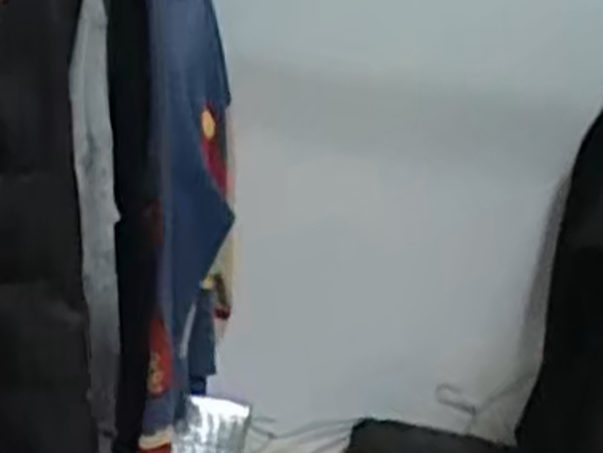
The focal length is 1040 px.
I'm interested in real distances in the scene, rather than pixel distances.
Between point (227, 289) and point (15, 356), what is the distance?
0.440 meters

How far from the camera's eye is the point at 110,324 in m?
1.460

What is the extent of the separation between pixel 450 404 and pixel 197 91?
1033mm

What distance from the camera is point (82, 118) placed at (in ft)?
4.636

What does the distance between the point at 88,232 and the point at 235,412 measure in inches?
28.45

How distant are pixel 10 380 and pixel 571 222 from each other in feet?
3.073

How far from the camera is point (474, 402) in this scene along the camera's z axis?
2321 millimetres

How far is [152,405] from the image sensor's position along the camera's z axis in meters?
1.464

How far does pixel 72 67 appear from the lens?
1.350 m

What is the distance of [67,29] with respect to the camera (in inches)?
52.35

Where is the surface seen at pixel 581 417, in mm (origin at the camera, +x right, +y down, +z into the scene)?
(412, 284, 1585)

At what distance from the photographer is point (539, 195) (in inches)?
114.89

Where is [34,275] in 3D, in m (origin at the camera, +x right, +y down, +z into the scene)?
(-0.353, 0.063, 1.354)

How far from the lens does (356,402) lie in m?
2.249

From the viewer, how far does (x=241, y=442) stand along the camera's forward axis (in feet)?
6.711

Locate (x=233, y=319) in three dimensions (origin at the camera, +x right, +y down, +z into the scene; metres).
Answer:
(-0.124, 0.170, 1.896)
